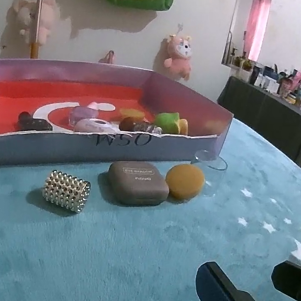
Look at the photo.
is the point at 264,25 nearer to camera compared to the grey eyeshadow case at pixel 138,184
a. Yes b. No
b.

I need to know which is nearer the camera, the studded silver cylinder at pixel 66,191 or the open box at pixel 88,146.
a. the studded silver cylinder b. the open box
a.

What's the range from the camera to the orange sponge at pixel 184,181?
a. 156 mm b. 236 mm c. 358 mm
b.

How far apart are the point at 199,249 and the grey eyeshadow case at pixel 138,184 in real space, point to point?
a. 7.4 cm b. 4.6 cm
a.

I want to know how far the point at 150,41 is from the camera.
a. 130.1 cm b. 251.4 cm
a.

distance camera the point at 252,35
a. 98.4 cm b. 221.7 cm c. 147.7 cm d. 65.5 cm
c.

